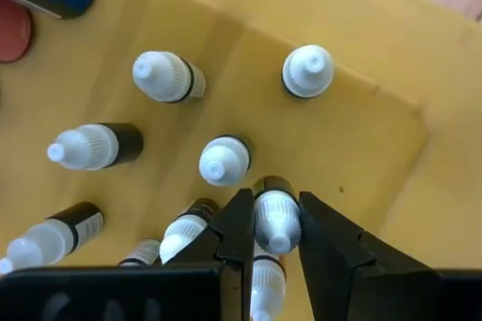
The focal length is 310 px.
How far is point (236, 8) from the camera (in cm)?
13.6
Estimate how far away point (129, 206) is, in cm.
15.2
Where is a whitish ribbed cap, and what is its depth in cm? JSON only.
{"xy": [307, 70], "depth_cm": 9.4}
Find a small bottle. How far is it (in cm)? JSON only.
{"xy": [53, 239], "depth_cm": 12.0}
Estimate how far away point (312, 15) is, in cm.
13.5
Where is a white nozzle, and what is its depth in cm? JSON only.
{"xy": [276, 207], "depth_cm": 9.4}
